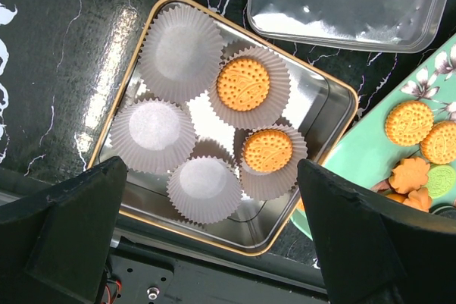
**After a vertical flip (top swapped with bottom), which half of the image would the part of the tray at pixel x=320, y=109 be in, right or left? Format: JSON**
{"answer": "right"}

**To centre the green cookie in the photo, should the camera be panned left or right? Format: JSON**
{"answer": "right"}

